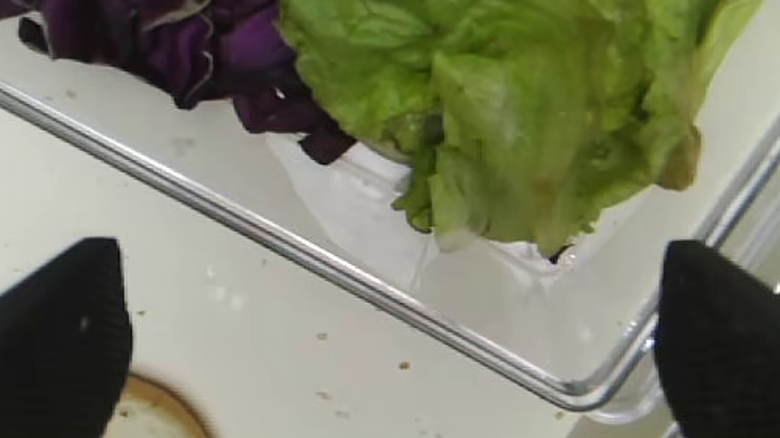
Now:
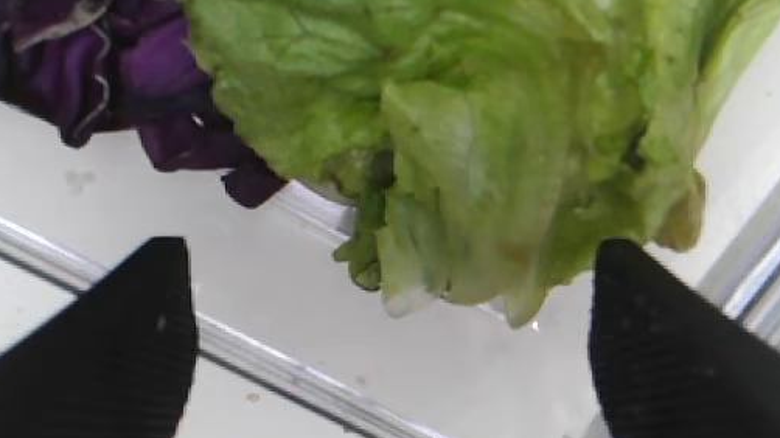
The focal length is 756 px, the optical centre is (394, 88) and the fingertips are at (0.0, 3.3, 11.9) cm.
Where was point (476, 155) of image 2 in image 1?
[510, 109]
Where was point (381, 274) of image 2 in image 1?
[433, 216]
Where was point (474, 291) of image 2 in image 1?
[511, 226]
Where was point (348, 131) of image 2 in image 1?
[405, 97]
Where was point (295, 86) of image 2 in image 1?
[363, 57]
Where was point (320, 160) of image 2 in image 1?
[382, 122]
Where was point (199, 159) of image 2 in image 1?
[282, 122]
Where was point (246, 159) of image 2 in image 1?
[320, 123]
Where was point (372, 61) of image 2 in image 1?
[424, 37]
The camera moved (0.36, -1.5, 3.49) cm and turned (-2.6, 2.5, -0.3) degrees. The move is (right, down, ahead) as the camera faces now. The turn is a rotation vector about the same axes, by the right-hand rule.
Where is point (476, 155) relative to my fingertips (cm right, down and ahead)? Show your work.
Same point in image 1: (510, 109)
Lens distortion: small
Without the rotation = (510, 109) rotated by (2.6, -2.5, 0.3) degrees = (476, 75)
Parallax in y = 75 - 155 = -80 px
Pixels from centre = 75 - 88 = -13 px
Depth = (focal length * move down - pixels from centre * move ahead) / parallax = (756 * (-1.5) - (-13) * 3.49) / (-80) = (-1134 - (-45.37)) / (-80) = -1088.63 / (-80) = 13.6 cm
Right of the camera = (x - centre x) * depth / focal length = (476 - 394) * 13.6 / 756 = 1.5 cm
Down from the camera = (y - centre y) * depth / focal length = (155 - 88) * 13.6 / 756 = 1.2 cm
Offset = (right, down, depth) - fingertips = (1.5, 1.2, 13.6) - (0.0, 3.3, 11.9) = (1.5, -2.1, 1.7) cm
If I closed now, would that point be between the fingertips? no
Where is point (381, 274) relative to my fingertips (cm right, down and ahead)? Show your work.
Same point in image 1: (433, 216)
Lens distortion: small
Without the rotation = (433, 216) rotated by (2.6, -2.5, 0.3) degrees = (399, 181)
Parallax in y = 181 - 274 = -93 px
Pixels from centre = 181 - 88 = 93 px
Depth = (focal length * move down - pixels from centre * move ahead) / parallax = (756 * (-1.5) - 93 * 3.49) / (-93) = (-1134 - 324.57) / (-93) = -1458.57 / (-93) = 15.7 cm
Right of the camera = (x - centre x) * depth / focal length = (381 - 394) * 15.7 / 756 = -0.3 cm
Down from the camera = (y - centre y) * depth / focal length = (274 - 88) * 15.7 / 756 = 3.9 cm
Offset = (right, down, depth) - fingertips = (-0.3, 3.9, 15.7) - (0.0, 3.3, 11.9) = (-0.3, 0.6, 3.8) cm
If I closed now, would that point be between the fingertips? no
